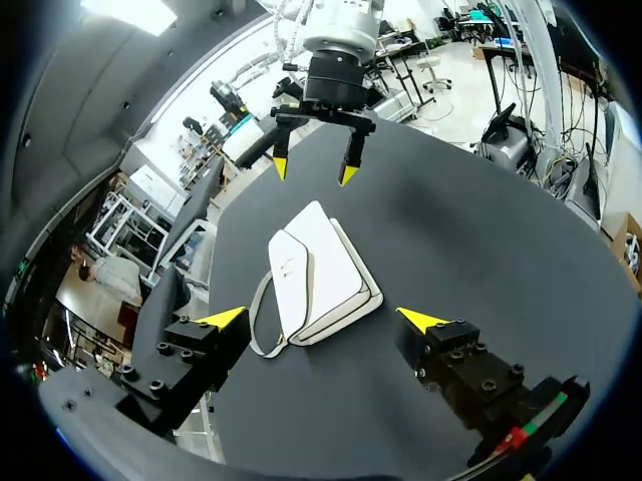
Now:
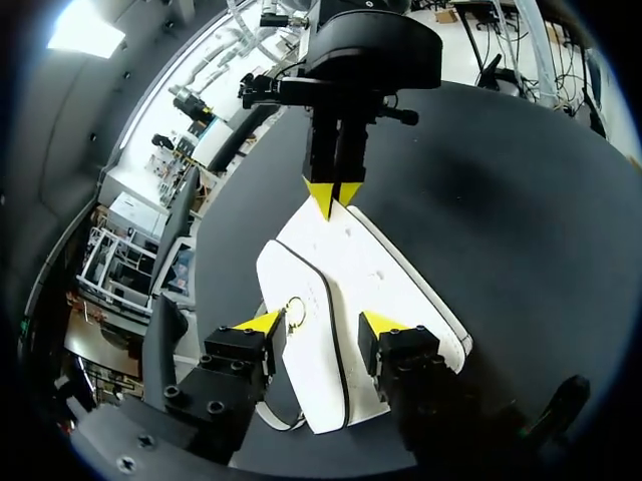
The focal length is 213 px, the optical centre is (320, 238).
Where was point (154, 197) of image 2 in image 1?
[175, 176]
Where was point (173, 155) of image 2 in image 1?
[200, 140]
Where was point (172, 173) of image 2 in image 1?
[195, 157]
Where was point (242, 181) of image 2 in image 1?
[267, 184]
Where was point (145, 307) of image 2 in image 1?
[147, 277]
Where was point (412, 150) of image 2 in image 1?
[388, 190]
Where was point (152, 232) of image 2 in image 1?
[167, 209]
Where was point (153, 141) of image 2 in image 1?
[184, 123]
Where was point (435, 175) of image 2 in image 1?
[395, 209]
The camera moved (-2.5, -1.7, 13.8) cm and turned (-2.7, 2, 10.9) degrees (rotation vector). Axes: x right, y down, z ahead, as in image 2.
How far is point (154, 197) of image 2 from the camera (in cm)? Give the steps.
In image 1: (175, 176)
Lens distortion: too large to triangulate
Depth by eye ≈ 400.8 cm
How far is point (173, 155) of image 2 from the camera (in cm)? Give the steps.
In image 1: (200, 140)
Lens distortion: too large to triangulate
Depth by eye ≈ 399.2 cm
